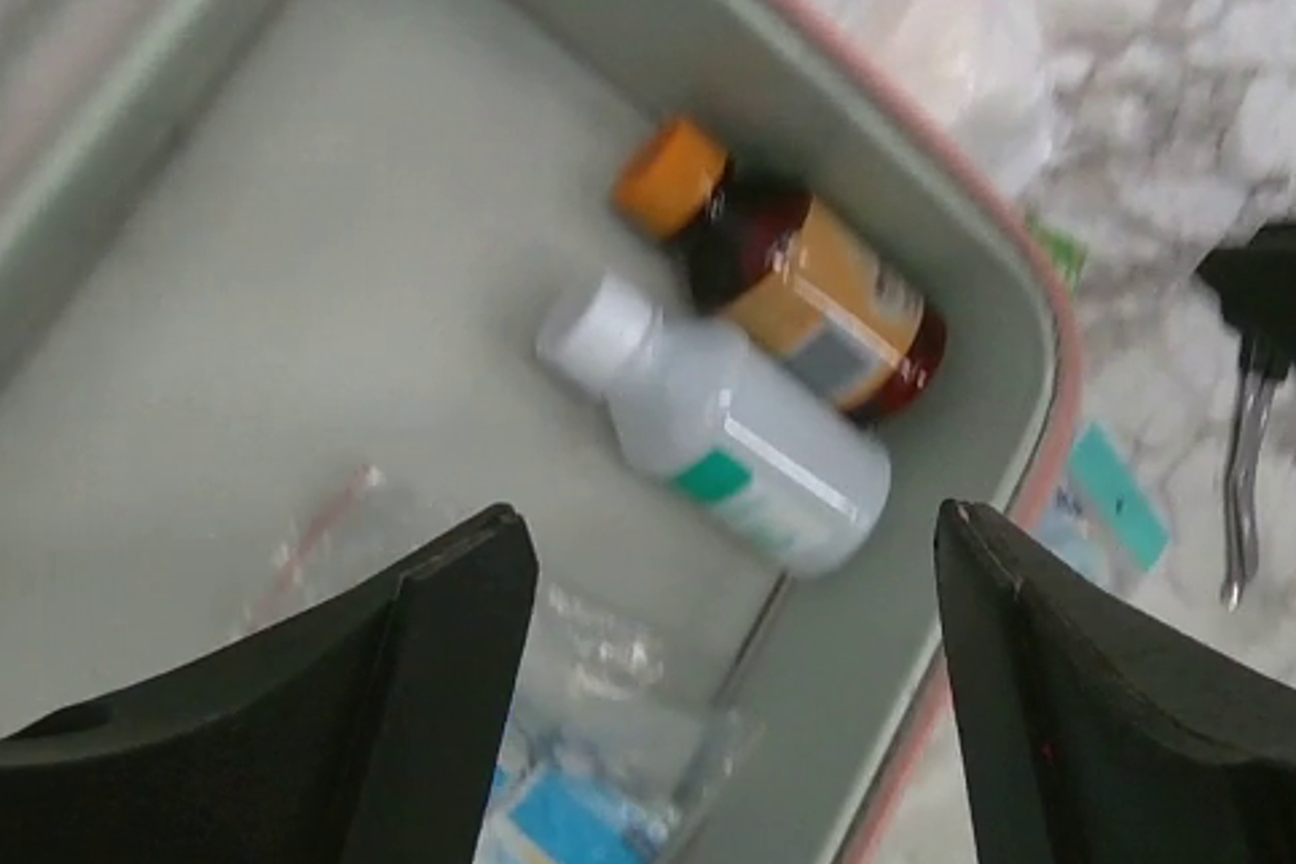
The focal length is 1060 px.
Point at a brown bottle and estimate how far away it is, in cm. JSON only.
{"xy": [776, 264], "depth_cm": 27.6}
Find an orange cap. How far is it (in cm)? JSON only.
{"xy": [674, 175], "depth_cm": 26.9}
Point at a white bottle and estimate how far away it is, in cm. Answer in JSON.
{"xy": [709, 419], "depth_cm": 26.7}
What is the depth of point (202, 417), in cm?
24.7
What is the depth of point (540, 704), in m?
0.28
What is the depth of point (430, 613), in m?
0.10
